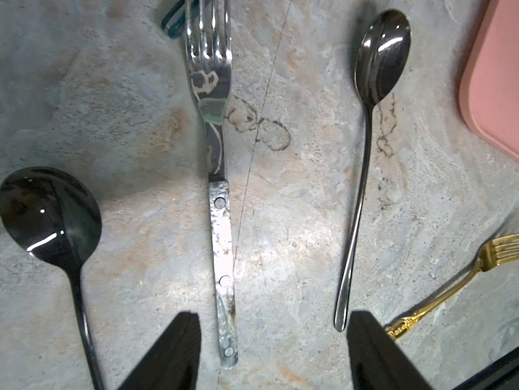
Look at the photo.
Moving from the steel fork near x=214, y=156 to the round spoon near x=51, y=212, does the horizontal pixel coordinate increase?
A. no B. yes
Answer: A. no
From the viewpoint of someone looking back toward the camera, is the slim spoon near x=382, y=53 left of the steel fork near x=214, y=156?
A. yes B. no
Answer: A. yes
Which of the round spoon near x=51, y=212 or the slim spoon near x=382, y=53 could be slid right, as the camera sees it, without getting any closer to the other?
A. the slim spoon B. the round spoon
Answer: A. the slim spoon
In a y-up frame laid over the photo, is the y component of the offset vector from the slim spoon near x=382, y=53 toward the steel fork near x=214, y=156 negative or positive?
A. positive B. negative
Answer: B. negative
